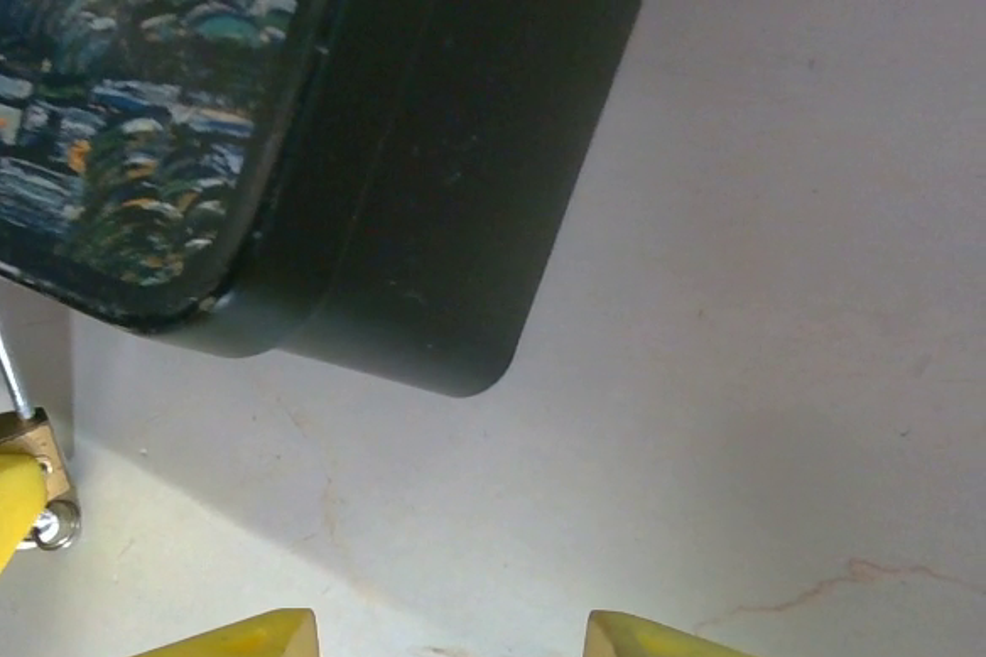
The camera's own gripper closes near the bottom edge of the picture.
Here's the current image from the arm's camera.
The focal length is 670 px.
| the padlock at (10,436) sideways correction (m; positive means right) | -0.120 |
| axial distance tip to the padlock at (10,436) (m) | 0.087 |
